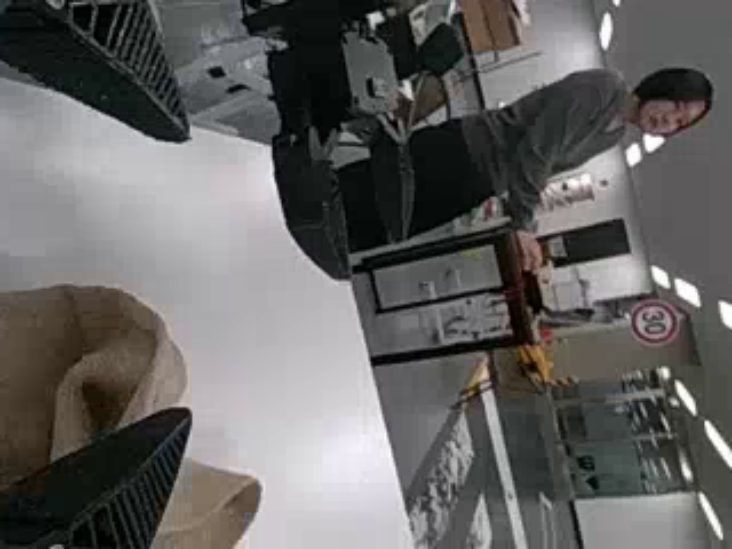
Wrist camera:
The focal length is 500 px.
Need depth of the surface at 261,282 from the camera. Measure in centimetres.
49.5 centimetres.
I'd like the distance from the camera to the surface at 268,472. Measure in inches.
17.4 inches.
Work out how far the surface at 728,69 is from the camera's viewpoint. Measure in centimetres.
420.1 centimetres.
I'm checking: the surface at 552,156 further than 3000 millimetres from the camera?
No.
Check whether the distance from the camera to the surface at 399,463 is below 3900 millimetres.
Yes.
